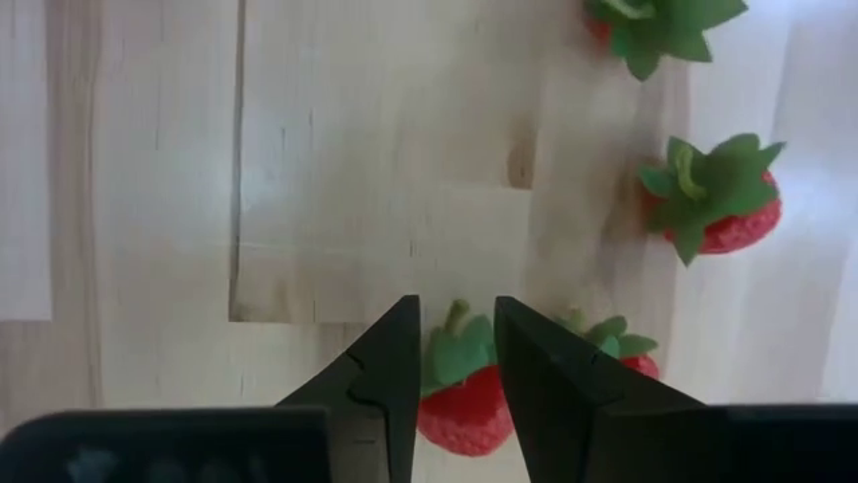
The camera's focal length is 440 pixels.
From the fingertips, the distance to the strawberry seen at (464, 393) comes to 0.02 m.
